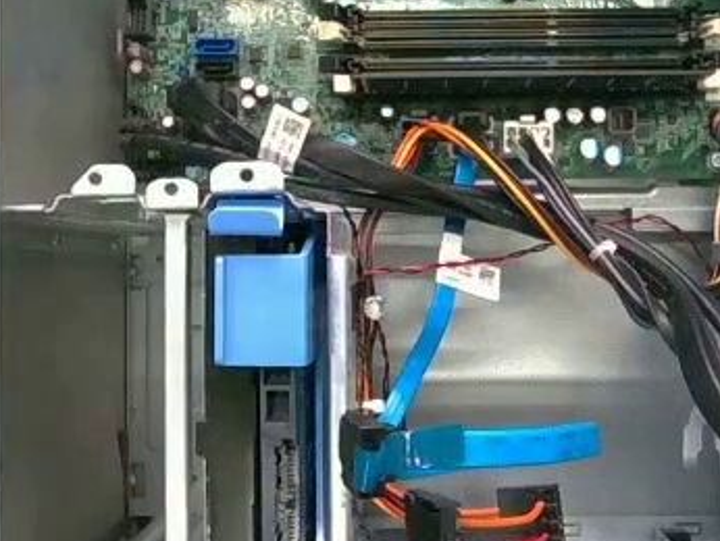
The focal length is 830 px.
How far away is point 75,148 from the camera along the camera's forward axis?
0.279 meters

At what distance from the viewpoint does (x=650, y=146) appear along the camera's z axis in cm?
32.6

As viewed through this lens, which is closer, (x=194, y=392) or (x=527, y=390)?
(x=194, y=392)

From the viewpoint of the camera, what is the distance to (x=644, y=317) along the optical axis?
273 millimetres

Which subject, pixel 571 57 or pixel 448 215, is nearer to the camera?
pixel 448 215

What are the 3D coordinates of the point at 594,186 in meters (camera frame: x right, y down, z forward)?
(0.095, -0.034, 0.332)

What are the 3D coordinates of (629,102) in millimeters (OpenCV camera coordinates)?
(108, -67, 324)

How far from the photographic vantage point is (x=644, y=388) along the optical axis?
343 millimetres

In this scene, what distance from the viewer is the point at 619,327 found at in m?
0.344

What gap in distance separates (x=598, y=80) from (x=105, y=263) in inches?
7.93

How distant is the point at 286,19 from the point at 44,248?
0.135 metres

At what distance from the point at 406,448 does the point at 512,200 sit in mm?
139

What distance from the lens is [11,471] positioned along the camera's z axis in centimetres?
23.8

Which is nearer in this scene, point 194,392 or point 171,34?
point 194,392

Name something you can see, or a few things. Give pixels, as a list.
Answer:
- flat blue disk wire (483, 450)

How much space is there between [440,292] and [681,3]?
0.160m

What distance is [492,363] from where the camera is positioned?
1.140 ft

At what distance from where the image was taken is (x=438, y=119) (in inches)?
12.64
